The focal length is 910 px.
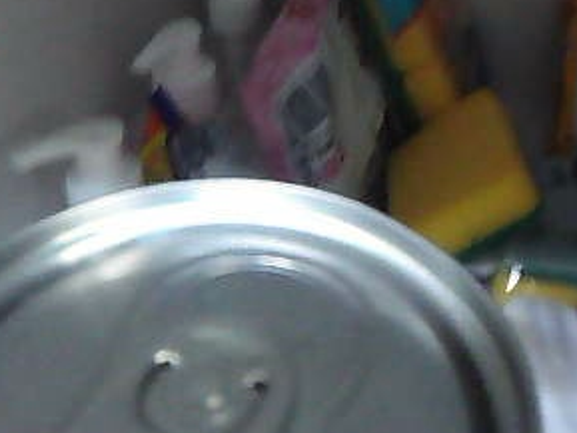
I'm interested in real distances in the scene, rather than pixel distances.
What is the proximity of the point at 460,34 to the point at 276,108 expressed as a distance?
171mm

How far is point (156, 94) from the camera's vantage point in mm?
369

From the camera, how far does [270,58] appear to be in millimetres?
418

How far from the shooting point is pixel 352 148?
45.7cm

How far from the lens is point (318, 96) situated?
1.415ft

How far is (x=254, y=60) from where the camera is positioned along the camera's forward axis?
0.423 metres

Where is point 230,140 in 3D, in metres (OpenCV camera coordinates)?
(-0.024, -0.031, 0.370)

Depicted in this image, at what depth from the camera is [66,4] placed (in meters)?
0.377

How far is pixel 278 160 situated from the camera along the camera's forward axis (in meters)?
0.400

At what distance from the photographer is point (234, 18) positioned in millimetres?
452

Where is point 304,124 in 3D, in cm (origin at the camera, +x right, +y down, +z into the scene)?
(0.7, -4.3, 42.0)

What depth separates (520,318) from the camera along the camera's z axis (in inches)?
15.84

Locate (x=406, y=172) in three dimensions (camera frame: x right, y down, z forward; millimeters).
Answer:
(61, -23, 468)
